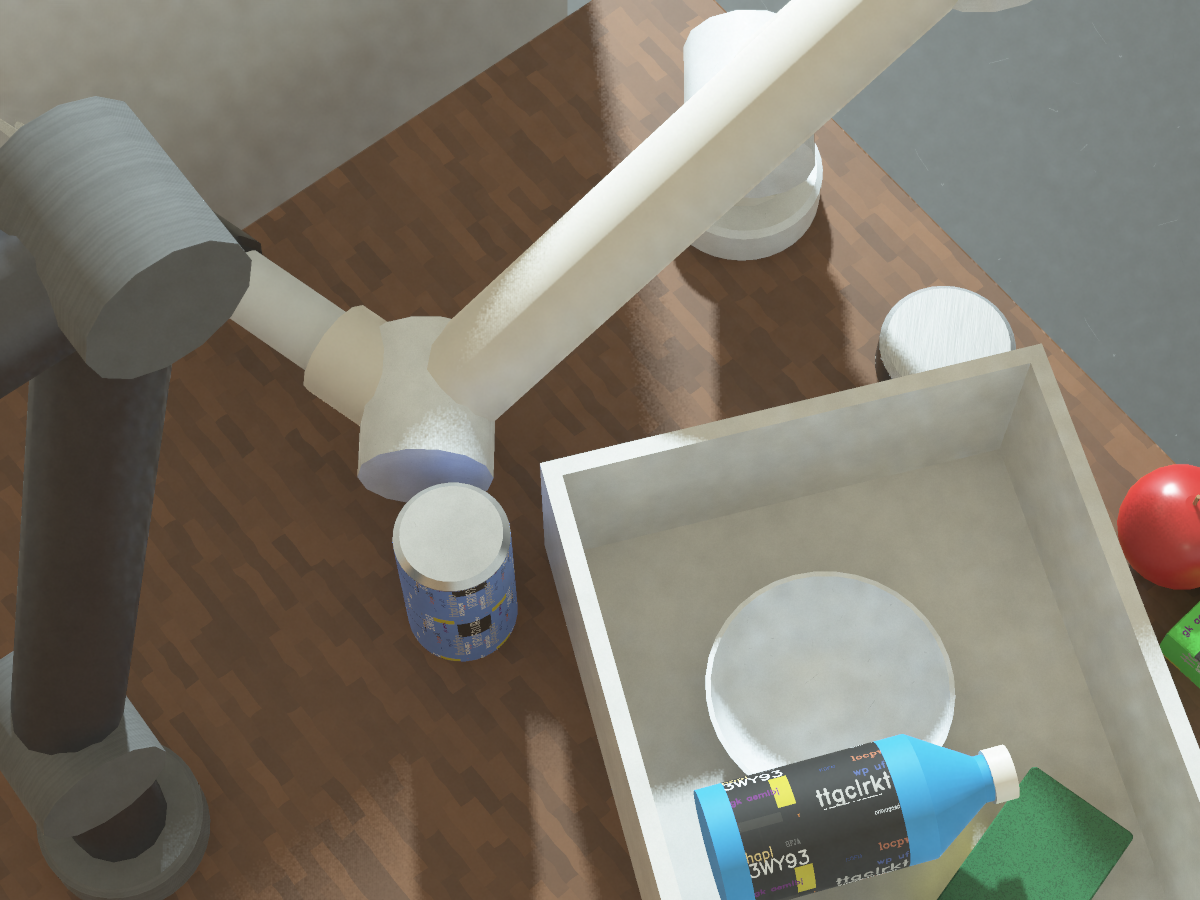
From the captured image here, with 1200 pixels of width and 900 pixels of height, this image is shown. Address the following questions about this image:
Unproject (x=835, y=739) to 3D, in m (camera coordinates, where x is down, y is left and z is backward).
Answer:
(0.170, -0.138, -1.360)

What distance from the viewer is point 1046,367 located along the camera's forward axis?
4.385ft

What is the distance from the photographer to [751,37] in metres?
1.393

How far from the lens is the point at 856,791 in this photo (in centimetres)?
123.2

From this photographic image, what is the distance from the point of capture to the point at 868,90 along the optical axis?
2.492 m

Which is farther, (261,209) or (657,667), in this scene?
(261,209)

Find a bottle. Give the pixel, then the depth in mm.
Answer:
[845, 815], 1228 mm

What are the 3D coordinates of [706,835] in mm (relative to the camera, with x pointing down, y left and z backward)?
(209, -58, -1258)

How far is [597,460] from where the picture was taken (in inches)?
51.65

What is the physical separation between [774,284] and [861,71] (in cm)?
25.4

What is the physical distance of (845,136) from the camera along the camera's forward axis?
154.5 cm

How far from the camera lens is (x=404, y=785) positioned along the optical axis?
1.355 metres

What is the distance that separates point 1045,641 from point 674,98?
0.446m

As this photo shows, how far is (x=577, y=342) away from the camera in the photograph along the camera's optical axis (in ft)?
4.396

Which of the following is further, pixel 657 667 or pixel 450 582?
pixel 657 667

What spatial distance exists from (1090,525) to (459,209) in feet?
1.553

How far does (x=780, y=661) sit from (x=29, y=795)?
0.455 m

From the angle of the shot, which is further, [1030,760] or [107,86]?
[107,86]

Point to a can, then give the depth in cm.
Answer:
[456, 571], 128.1 cm
